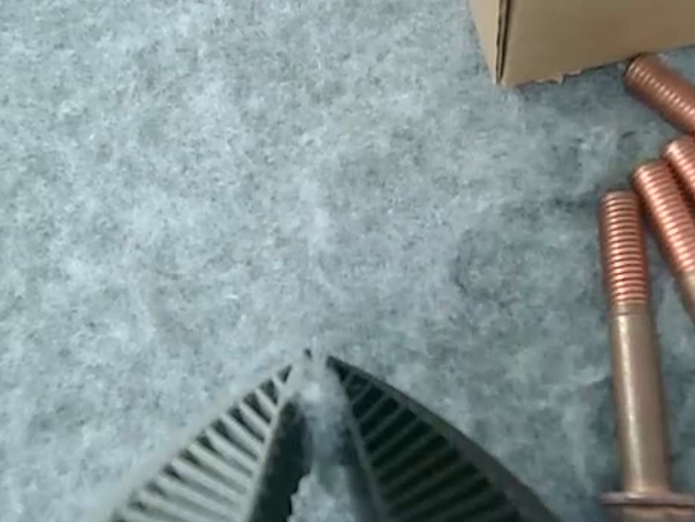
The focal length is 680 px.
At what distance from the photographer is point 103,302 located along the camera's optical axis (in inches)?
6.62

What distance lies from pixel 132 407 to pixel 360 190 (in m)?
0.072

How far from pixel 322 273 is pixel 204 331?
0.031 meters

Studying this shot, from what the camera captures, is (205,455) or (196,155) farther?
(196,155)

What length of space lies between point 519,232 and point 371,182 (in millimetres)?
37

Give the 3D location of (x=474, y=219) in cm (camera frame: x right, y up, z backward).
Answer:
(3.0, 1.0, -15.9)

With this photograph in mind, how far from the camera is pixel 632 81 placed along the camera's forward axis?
0.520ft

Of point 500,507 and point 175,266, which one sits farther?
point 175,266

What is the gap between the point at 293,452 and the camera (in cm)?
11.5

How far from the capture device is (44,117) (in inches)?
7.20

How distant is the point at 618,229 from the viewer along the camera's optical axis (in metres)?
0.144

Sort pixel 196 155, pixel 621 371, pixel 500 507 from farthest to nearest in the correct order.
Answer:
pixel 196 155 > pixel 621 371 > pixel 500 507

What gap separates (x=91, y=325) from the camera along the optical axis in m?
0.167

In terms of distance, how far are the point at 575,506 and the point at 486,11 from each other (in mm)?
108

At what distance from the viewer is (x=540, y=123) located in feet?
0.535

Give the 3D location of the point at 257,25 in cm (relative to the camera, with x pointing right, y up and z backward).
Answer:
(-2.3, 6.2, -18.1)

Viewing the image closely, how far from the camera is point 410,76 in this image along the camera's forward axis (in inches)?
6.73

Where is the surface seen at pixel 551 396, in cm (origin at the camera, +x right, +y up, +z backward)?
(4.4, -3.0, -14.7)

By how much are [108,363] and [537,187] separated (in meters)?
0.109

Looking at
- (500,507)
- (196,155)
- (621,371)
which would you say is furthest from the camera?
(196,155)

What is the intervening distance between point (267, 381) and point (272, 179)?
0.202 ft

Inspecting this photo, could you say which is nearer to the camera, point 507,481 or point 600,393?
point 507,481

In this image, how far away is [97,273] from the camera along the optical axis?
170 mm
